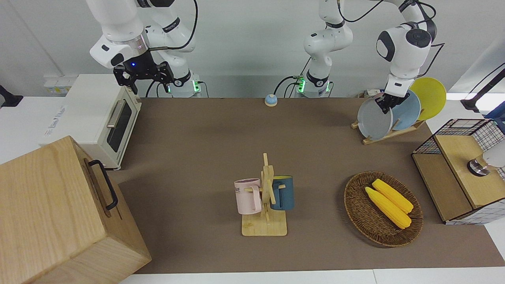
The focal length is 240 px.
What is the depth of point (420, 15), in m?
0.802
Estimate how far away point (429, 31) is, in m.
0.783
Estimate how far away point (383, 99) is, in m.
0.933
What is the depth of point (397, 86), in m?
0.819
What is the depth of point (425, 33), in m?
0.720
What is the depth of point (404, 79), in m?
0.807
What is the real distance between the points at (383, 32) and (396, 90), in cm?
20.2
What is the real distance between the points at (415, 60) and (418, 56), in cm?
1.3
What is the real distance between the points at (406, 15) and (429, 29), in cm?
10.1
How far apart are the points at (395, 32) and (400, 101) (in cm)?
29.1
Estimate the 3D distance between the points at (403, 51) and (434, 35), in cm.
14.9
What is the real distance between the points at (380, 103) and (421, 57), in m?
0.227
